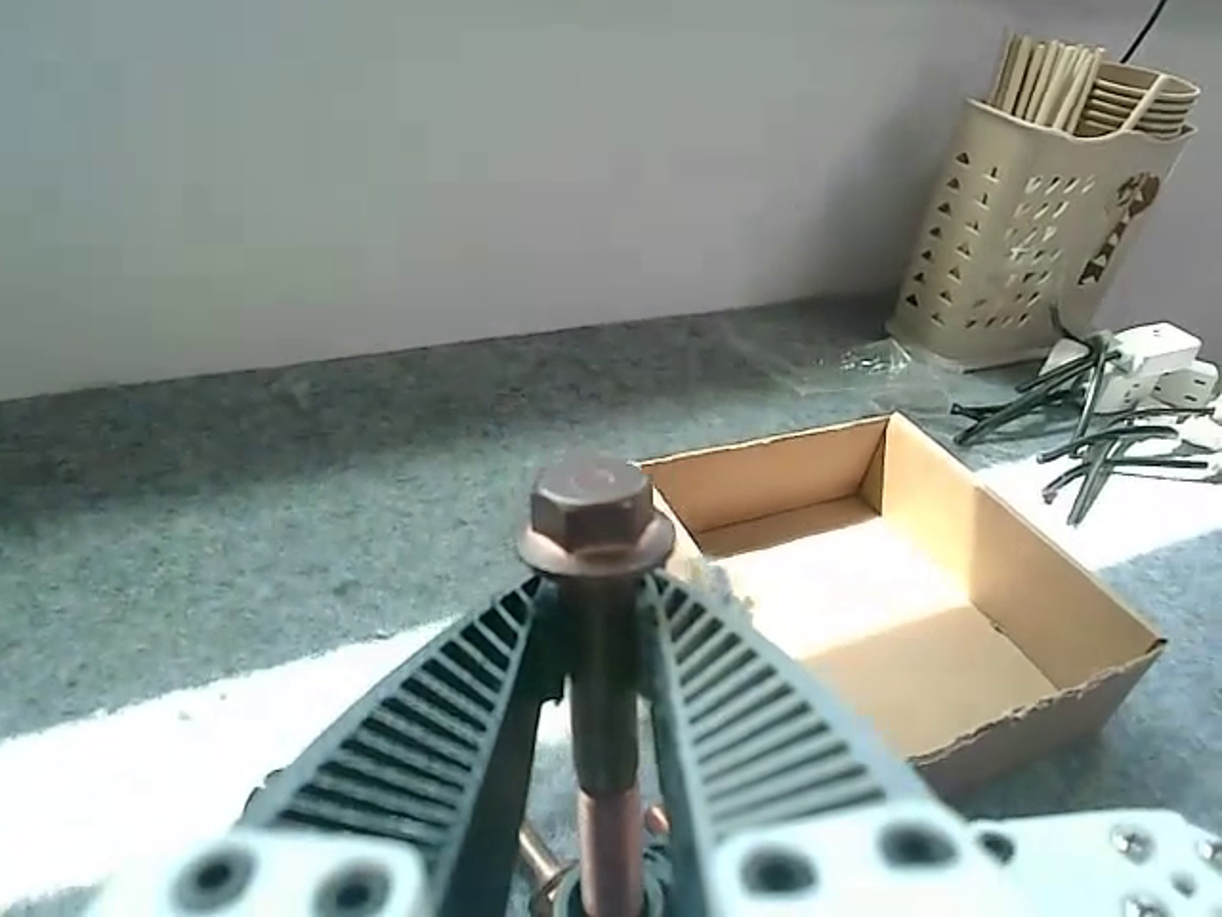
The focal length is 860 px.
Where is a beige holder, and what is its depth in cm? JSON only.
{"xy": [1032, 213], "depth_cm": 59.8}
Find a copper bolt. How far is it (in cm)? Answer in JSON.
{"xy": [594, 526], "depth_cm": 10.9}
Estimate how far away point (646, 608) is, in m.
0.116
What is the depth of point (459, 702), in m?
0.102
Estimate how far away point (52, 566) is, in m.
0.353
